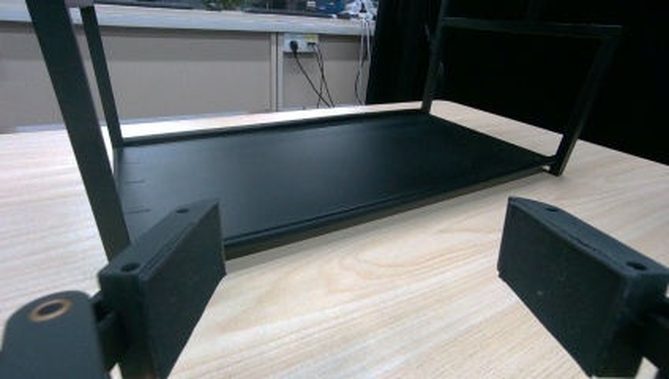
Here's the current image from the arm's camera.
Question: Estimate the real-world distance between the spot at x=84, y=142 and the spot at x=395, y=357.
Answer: ~11.5 centimeters

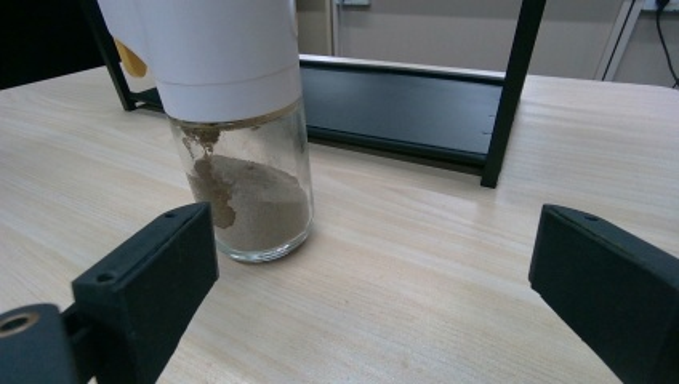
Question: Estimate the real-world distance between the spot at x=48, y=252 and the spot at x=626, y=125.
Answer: ~62.0 centimeters

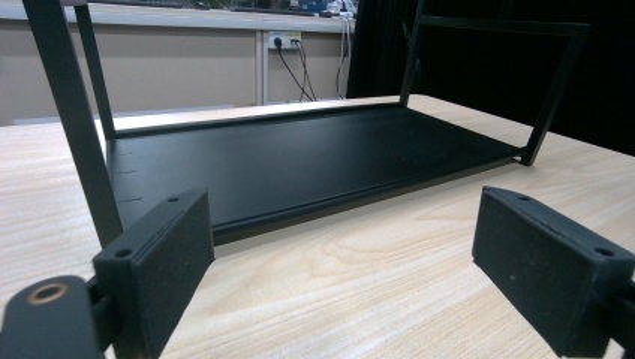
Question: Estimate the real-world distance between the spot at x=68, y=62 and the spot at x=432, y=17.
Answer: ~30.0 centimeters

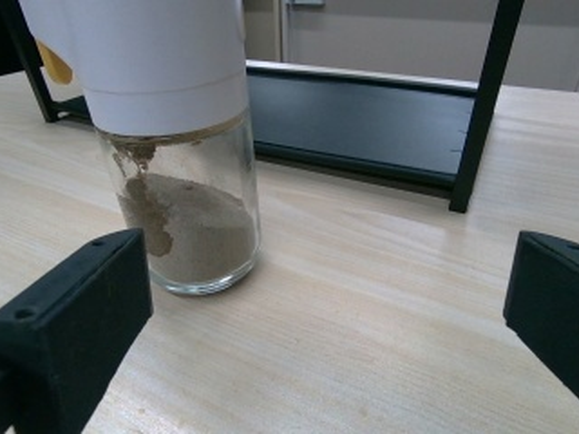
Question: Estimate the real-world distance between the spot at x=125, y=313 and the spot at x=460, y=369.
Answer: ~18.1 centimeters

